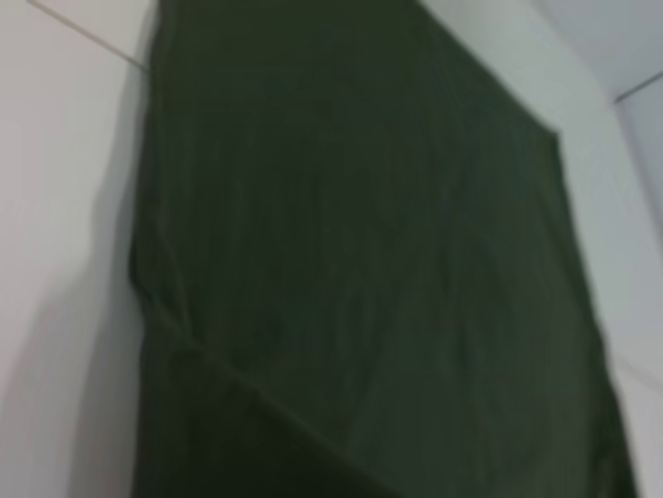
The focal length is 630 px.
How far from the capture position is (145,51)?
0.326 meters

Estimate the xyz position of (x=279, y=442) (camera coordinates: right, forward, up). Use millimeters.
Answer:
(-20, 277, -83)

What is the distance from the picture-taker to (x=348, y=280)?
14.74 inches

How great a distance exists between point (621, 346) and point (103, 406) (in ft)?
2.117

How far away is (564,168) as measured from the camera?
810 millimetres

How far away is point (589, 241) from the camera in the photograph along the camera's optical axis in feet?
2.575

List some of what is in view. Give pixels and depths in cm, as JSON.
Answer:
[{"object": "shirt", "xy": [362, 291], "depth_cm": 38.1}]

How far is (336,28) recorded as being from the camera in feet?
1.592

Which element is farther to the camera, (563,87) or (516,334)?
(563,87)

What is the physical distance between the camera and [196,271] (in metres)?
0.288

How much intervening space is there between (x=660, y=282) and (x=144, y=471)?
950 millimetres

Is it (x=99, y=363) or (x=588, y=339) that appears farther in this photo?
(x=588, y=339)

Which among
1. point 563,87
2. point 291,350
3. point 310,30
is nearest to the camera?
point 291,350

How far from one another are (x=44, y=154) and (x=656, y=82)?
43.16 inches

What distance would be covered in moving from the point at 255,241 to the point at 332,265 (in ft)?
0.194

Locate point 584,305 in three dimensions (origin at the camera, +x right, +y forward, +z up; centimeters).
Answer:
(27.2, 66.4, -5.5)

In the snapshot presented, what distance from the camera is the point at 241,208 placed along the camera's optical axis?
329 mm

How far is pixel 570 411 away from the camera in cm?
53.8
